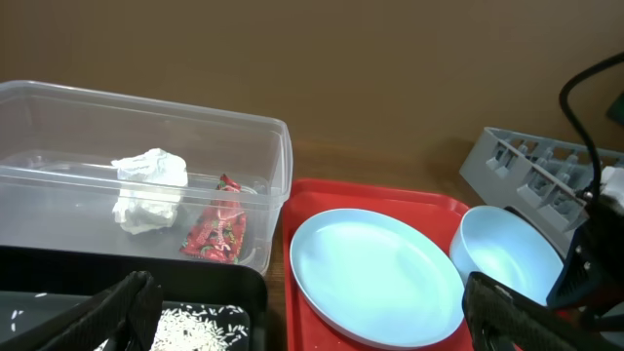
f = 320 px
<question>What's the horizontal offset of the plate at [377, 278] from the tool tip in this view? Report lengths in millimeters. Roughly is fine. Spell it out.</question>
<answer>seventy millimetres right</answer>
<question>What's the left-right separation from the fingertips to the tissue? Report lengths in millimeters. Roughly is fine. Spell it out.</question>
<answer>one hundred sixty-eight millimetres left</answer>
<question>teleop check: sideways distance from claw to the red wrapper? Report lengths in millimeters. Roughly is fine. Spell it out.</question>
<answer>one hundred one millimetres left</answer>
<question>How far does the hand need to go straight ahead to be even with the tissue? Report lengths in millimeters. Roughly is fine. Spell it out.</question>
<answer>two hundred millimetres</answer>
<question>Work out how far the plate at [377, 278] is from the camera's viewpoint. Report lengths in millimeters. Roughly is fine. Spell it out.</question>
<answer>three hundred forty-one millimetres</answer>
